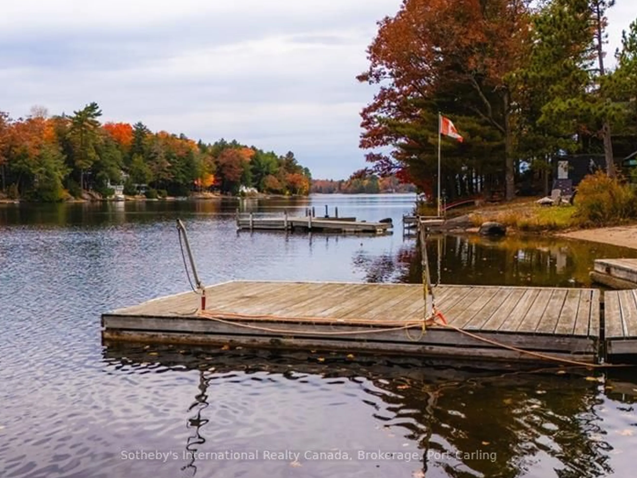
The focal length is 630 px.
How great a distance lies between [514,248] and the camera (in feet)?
89.3

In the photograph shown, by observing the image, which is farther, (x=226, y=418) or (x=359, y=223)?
(x=359, y=223)

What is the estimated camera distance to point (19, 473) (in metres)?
6.33

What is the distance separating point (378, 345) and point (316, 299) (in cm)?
249

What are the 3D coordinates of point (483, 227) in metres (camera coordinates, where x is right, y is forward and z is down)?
(8.85, 33.95, -0.64)

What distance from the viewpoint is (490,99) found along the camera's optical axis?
45676mm

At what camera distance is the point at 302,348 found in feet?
34.9

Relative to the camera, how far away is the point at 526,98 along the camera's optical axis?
42.6 m

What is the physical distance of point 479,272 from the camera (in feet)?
65.3

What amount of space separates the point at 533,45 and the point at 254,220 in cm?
2215

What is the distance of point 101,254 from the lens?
2703 centimetres

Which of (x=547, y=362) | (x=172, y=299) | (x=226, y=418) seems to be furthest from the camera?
(x=172, y=299)

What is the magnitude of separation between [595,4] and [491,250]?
17.5m

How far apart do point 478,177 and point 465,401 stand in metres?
46.4

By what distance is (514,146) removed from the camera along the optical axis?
4231cm

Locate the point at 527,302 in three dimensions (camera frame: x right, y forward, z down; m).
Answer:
(3.85, 11.68, 1.17)

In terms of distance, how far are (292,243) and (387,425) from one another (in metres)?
27.6

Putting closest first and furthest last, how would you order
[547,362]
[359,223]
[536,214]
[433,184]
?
[547,362] → [536,214] → [359,223] → [433,184]

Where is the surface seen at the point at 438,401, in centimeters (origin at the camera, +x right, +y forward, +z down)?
(154, 813, 209)

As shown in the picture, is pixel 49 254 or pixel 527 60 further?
pixel 527 60

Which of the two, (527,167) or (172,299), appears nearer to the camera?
(172,299)

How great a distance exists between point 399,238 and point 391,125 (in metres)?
9.58

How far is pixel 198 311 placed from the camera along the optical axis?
448 inches
